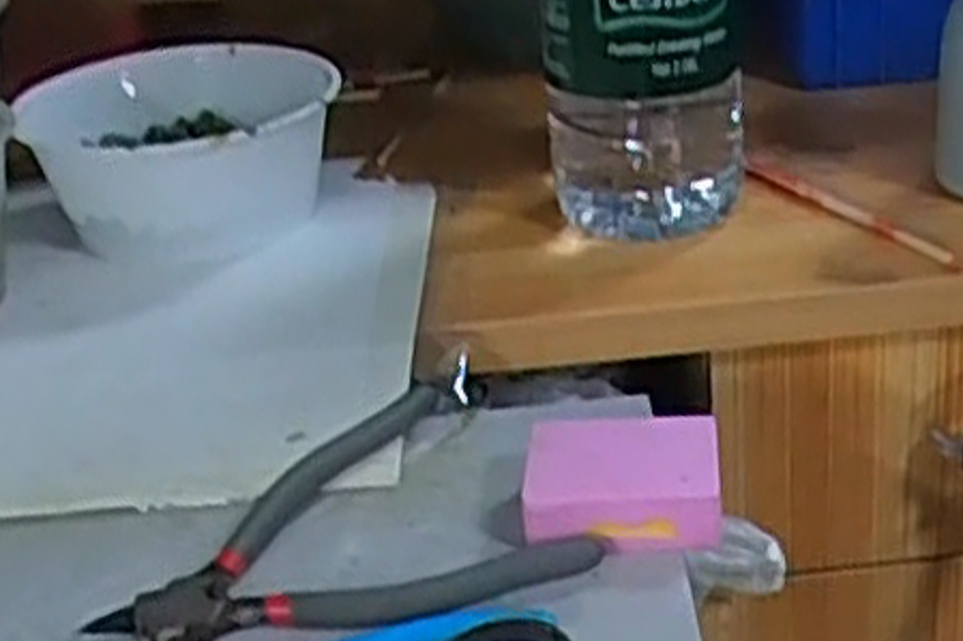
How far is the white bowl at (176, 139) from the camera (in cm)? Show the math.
Edges: (11, 111), (343, 84)
Physical size ≈ 19.1 cm
Size in pixels = √((343 - 11)² + (111 - 84)²) = 333 px
Focal length ≈ 1430 px
Depth = focal length · physical size / size in pixels = 1430 · 19.1 / 333 = 82.0 cm
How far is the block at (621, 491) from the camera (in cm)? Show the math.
Edges: (521, 486), (721, 481)
Physical size ≈ 7.8 cm
Size in pixels = √((721 - 521)² + (486 - 481)²) = 200 px
Depth = focal length · physical size / size in pixels = 1430 · 7.8 / 200 = 55.8 cm
